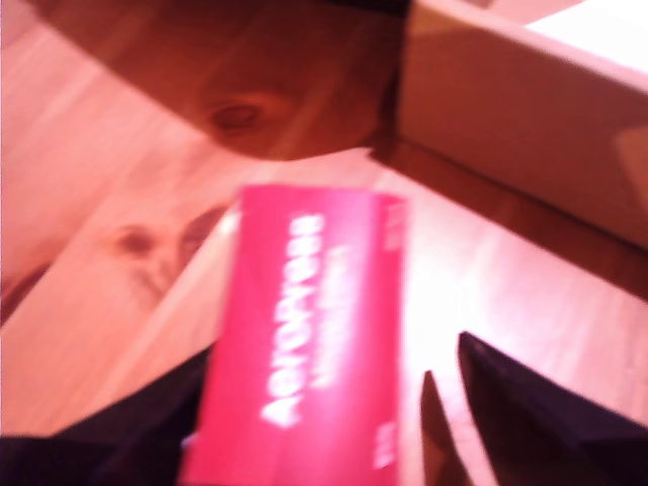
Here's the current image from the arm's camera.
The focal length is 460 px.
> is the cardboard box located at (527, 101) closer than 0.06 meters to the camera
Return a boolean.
false
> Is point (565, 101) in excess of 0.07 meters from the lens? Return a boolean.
true
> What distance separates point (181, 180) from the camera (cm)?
19.1 centimeters
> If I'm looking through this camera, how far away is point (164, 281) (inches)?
6.9 inches
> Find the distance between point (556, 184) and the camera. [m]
0.163 meters
